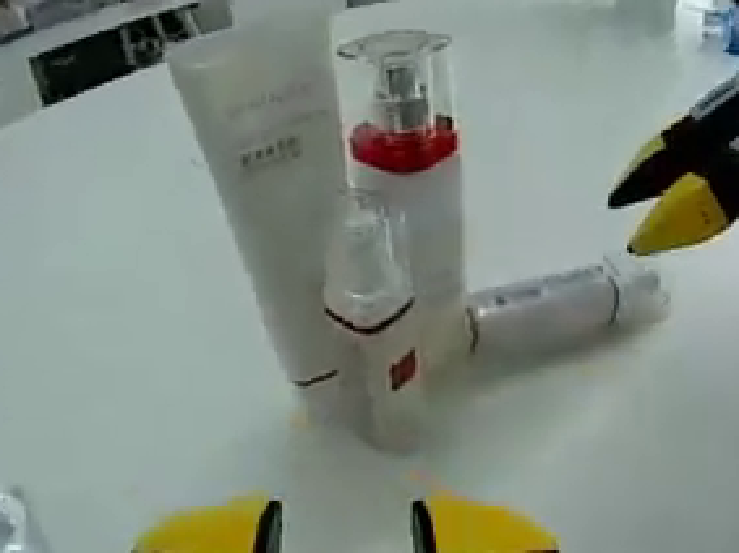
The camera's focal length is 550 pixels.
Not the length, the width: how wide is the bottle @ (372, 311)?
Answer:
3.3 centimetres
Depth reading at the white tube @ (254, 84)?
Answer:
17.7 centimetres
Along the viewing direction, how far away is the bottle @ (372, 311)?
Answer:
19.4 centimetres
